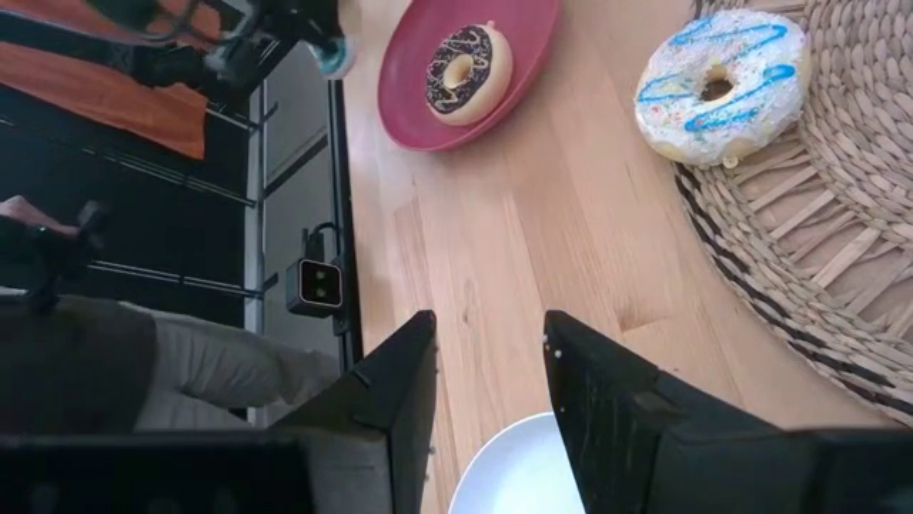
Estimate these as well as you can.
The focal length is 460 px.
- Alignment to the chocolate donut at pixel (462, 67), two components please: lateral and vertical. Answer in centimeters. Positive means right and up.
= (-0.5, +6.7)
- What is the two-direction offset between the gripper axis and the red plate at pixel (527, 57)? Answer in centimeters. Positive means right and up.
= (+4.5, +7.4)
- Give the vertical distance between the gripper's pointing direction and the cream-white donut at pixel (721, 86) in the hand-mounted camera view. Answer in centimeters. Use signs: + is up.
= +5.4
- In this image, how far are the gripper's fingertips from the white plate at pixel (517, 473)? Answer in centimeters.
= 21.8
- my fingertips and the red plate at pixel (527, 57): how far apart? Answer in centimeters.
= 30.8
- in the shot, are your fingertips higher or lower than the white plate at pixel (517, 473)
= higher
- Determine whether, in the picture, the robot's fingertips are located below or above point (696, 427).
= above
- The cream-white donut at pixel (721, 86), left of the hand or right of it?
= right
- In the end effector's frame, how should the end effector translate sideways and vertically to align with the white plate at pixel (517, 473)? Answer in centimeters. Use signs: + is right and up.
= (+2.8, -17.6)
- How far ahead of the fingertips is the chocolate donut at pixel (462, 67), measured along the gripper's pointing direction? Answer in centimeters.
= 31.6
